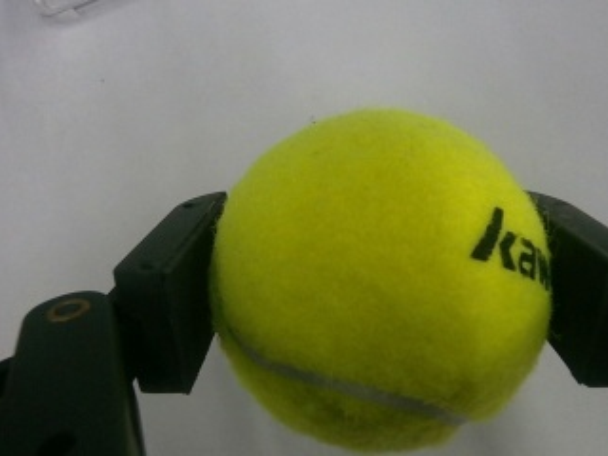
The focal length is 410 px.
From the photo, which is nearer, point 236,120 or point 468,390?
point 468,390

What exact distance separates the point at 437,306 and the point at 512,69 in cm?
11.4

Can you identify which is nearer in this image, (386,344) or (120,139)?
(386,344)

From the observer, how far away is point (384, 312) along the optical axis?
0.063m

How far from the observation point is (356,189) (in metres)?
0.068

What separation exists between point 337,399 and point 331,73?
117mm

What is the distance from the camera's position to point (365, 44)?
0.147 metres

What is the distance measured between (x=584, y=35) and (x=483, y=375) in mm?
134

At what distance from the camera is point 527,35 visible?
13.8cm

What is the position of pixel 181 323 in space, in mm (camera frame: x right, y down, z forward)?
(-22, 18, 78)

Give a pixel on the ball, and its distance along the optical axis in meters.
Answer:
(380, 276), 0.064 meters

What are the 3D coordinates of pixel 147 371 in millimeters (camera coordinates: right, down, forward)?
(-29, 27, 79)

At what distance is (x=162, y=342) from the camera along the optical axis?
7.6 cm

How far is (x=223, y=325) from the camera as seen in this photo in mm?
78

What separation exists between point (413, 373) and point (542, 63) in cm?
12.7

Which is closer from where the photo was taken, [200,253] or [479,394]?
[479,394]

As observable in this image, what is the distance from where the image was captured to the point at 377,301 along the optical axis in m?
0.063

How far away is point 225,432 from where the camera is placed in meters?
0.140
